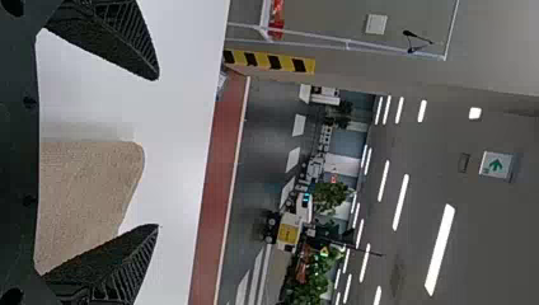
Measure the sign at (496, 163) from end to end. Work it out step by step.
Physical size ≈ 23.6 cm
Endpoints: (494, 177), (498, 152)
Size in the image = √((498 - 494)² + (177 - 152)²) = 25 px
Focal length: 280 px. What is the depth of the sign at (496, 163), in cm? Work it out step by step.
Distance = focal length × physical size / size in the image = 280 × 23.6 / 25 = 264.3 cm
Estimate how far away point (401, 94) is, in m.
2.398
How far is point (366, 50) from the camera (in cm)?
178.4
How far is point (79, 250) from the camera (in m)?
0.303
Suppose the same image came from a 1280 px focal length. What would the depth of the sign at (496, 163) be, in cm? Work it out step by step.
Distance = focal length × physical size / size in the image = 1280 × 23.6 / 25 = 1208.3 cm
